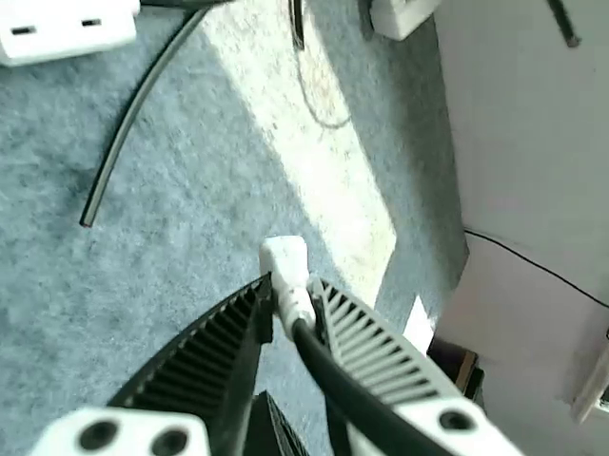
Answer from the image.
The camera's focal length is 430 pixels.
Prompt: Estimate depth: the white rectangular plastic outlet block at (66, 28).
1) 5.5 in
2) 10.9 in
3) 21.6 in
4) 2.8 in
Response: 1

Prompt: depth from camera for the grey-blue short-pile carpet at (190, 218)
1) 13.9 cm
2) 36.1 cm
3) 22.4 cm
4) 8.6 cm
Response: 3

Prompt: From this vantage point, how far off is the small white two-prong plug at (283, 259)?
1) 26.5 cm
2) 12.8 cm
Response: 2

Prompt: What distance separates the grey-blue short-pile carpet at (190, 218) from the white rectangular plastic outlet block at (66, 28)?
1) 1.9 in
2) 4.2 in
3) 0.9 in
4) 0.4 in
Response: 2

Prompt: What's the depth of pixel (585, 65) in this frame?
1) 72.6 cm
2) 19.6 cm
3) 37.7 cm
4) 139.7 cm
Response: 3

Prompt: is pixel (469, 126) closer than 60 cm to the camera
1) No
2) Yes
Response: 2

